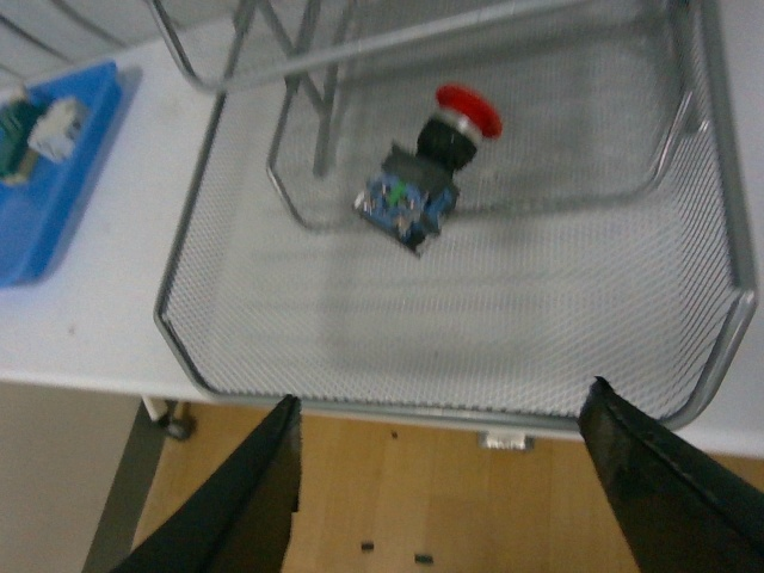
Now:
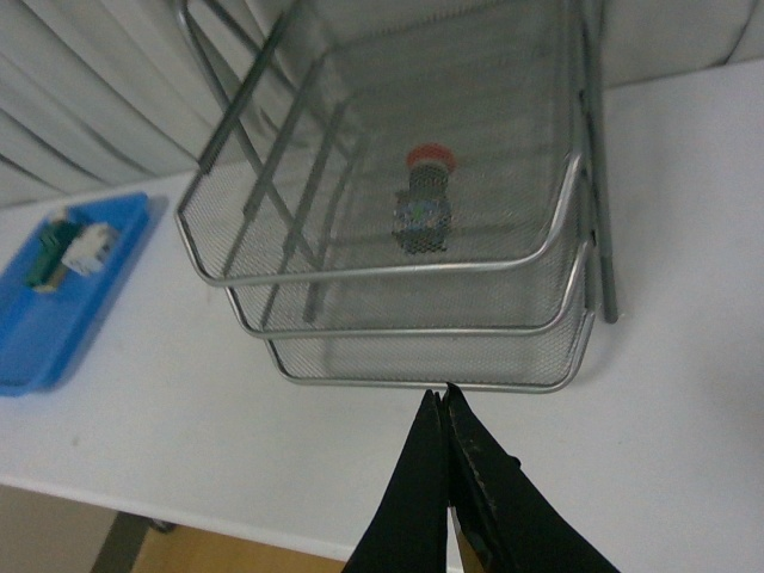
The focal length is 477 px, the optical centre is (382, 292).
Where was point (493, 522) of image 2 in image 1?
on the gripper
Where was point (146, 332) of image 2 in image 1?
[134, 212]
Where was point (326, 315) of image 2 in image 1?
[340, 169]
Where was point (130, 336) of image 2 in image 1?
[117, 218]
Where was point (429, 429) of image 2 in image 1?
on the gripper
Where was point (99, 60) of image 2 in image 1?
out of view
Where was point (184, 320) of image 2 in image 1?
[175, 194]
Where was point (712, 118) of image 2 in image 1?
out of view
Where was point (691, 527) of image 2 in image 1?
out of view
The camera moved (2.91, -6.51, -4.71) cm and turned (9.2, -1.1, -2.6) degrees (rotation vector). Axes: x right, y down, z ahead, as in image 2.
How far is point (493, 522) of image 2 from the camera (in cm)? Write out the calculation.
Same point in image 1: it moves with the camera, so can't triangulate
Depth ≈ 6.4 cm
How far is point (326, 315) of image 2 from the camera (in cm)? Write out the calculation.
Same point in image 1: (340, 169)
Lens distortion: small
With the camera's turn undone = (340, 169) rotated by (-9.2, 1.1, 2.6) degrees = (354, 247)
Shift in y = 247 - 315 = -68 px
Pixels from centre = 247 - 292 = -45 px
Depth = (focal length × move down - pixels from centre × move ahead) / shift = (477 × (-6.51) - (-45) × (-4.71)) / (-68) = (-3105.27 - 211.95) / (-68) = -3317.22 / (-68) = 48.8 cm
